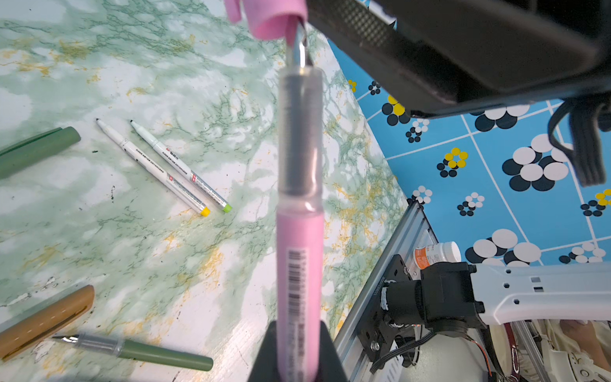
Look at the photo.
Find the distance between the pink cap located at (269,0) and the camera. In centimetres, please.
5.0 centimetres from the camera.
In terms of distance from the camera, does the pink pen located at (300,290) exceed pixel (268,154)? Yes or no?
No.
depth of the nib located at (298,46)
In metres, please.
Depth: 0.056 metres.
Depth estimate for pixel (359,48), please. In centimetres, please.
Around 7.5 centimetres.
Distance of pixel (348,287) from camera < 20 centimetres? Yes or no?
No.
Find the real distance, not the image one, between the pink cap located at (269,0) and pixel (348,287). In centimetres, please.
~41.3 centimetres
